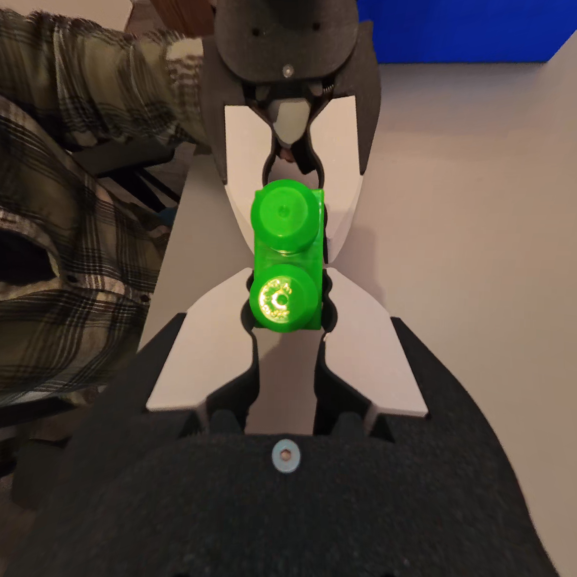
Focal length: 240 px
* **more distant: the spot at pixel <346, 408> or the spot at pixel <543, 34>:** the spot at pixel <543, 34>
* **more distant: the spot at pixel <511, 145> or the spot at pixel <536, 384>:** the spot at pixel <511, 145>
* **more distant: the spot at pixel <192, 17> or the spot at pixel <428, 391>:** the spot at pixel <192, 17>
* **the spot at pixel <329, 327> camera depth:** 4 inches
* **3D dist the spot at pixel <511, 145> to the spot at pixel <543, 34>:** 4 inches
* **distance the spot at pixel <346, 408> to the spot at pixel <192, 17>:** 32 inches
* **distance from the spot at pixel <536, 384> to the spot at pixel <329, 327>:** 10 inches
